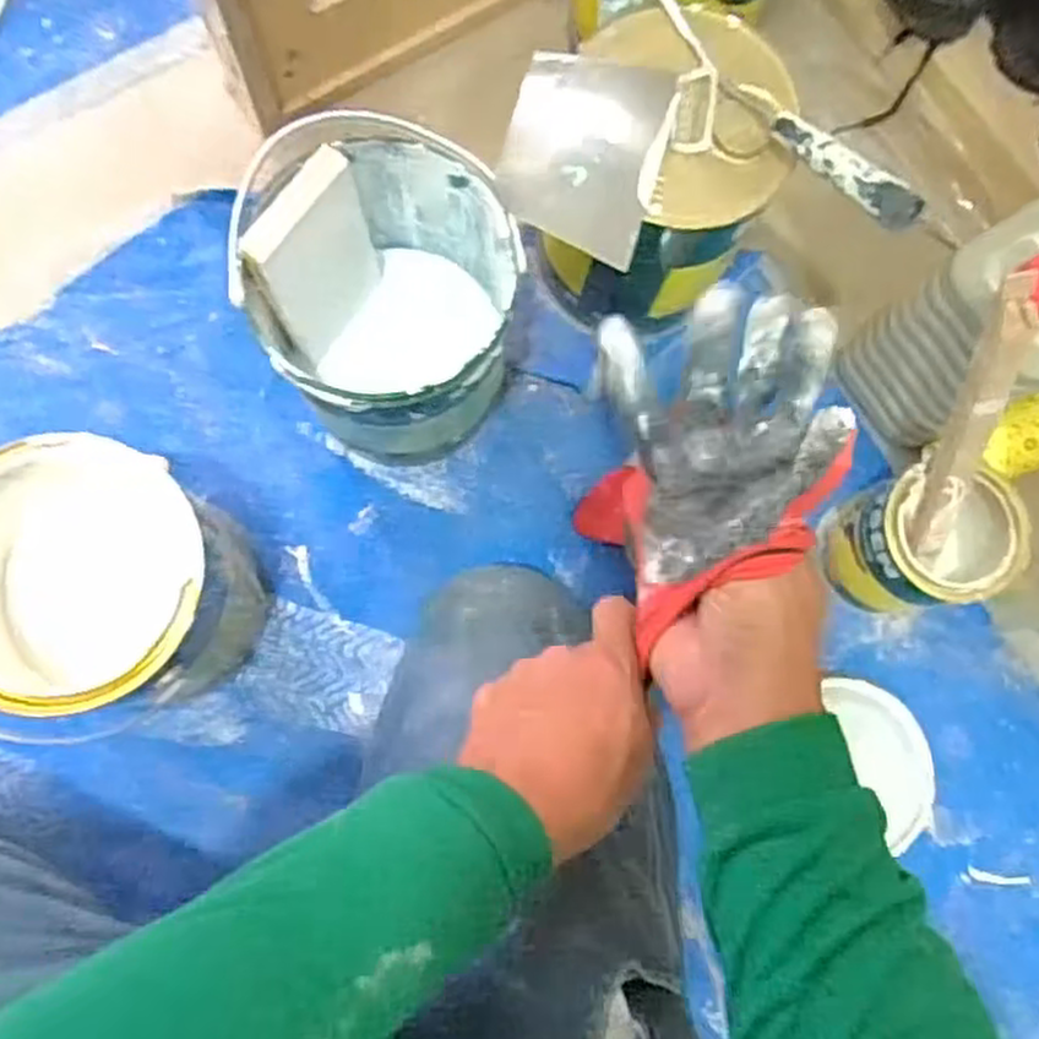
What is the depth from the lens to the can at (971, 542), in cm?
70.4
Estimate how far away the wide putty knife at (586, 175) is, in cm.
59.3
